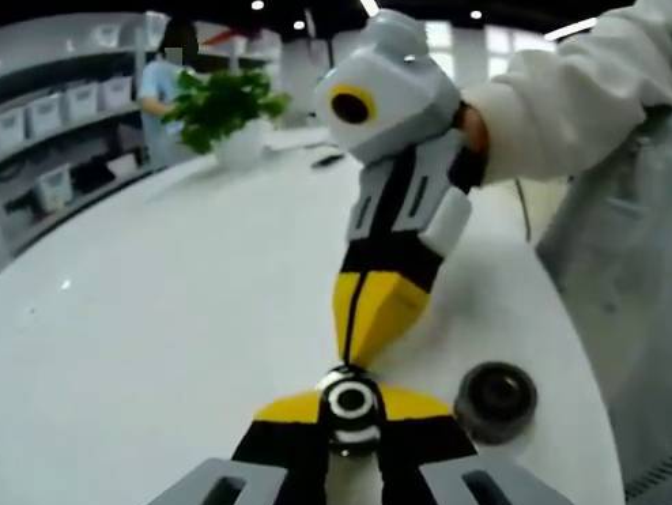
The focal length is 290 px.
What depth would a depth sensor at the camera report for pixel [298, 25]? 397.1cm.
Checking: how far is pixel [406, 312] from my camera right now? 13.0cm.
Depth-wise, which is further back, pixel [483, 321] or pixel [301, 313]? Pixel [301, 313].
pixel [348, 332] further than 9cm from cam Yes.
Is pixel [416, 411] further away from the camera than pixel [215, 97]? No.
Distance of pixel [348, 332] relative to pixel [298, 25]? 564.9cm.
